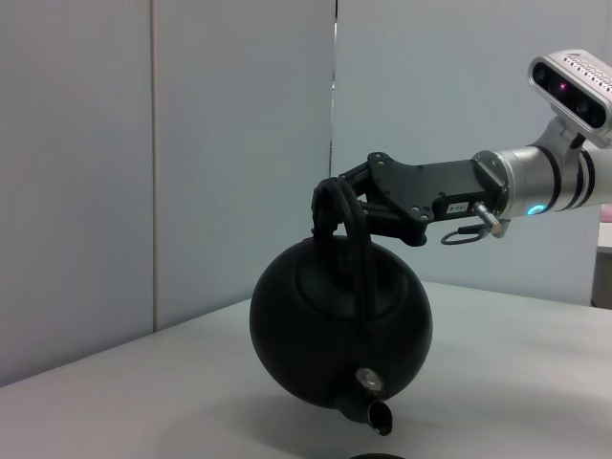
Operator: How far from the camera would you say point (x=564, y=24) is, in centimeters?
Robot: about 78.5 cm
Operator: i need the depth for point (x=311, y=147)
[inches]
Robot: about 35.9 in
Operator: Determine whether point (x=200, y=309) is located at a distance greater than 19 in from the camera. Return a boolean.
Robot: true
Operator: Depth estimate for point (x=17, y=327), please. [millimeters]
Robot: about 505 mm
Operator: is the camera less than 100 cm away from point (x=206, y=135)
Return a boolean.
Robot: true
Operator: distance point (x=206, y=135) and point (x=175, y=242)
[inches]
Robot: about 5.2 in
